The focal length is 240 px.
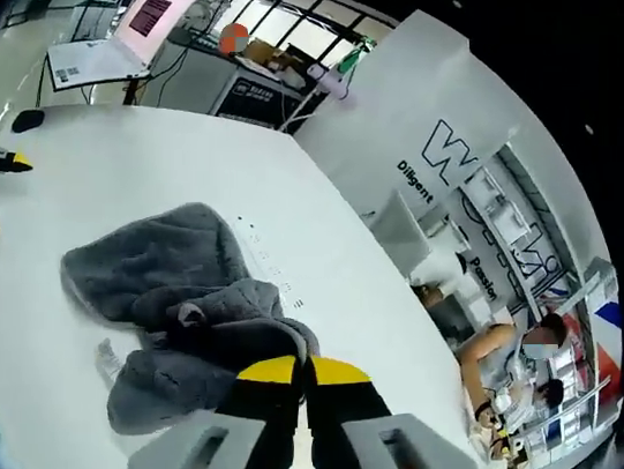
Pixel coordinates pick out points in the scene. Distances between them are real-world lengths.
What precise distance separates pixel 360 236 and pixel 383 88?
2.09 meters

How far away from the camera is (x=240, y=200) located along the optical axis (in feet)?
1.87

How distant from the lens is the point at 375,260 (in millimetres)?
858

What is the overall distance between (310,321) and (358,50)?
2449 mm

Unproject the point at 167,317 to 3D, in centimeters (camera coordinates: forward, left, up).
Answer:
(26.7, 19.0, -10.9)

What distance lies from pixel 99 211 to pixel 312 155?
2.64m

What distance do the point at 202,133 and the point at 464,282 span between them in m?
2.11

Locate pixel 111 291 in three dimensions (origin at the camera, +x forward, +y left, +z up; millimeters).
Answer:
(243, 276, -78)

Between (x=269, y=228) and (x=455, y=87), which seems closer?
(x=269, y=228)

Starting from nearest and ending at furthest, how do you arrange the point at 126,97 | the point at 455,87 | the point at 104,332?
1. the point at 104,332
2. the point at 126,97
3. the point at 455,87

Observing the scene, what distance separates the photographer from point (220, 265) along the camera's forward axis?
1.333 feet

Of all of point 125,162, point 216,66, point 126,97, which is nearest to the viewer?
point 125,162

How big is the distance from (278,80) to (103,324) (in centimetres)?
238.0

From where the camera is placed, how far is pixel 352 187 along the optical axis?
2.66 metres

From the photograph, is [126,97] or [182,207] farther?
[126,97]

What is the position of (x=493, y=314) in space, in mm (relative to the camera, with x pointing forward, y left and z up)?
(1640, -1627, -702)

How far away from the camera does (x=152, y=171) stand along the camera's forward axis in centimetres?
43.0

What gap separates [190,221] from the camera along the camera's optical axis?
1.367 feet

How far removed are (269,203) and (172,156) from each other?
286mm

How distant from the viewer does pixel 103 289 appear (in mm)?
235

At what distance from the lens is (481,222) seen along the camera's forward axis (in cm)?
203.9

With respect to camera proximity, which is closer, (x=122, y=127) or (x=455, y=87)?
(x=122, y=127)

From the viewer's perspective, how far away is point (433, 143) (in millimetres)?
2171
